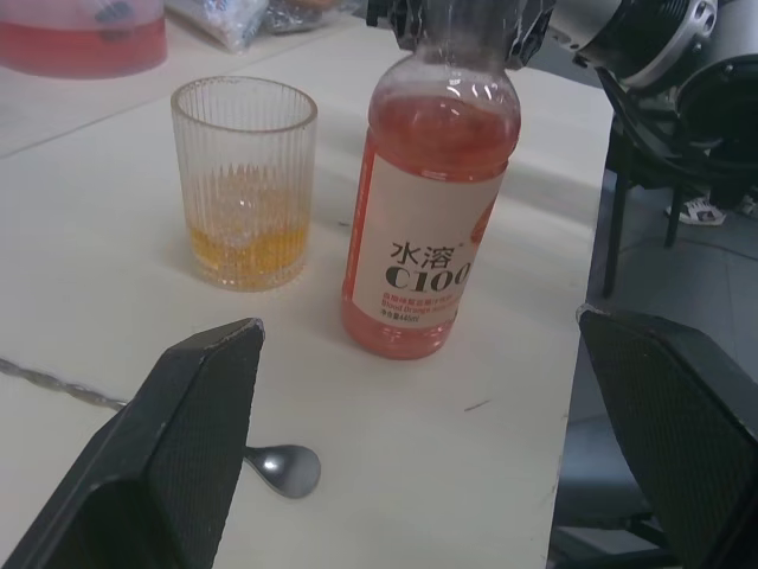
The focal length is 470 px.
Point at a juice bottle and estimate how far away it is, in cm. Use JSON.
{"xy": [443, 112], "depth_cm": 16.4}
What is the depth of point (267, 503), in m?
0.171
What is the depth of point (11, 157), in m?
0.313
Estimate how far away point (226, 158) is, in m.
0.208
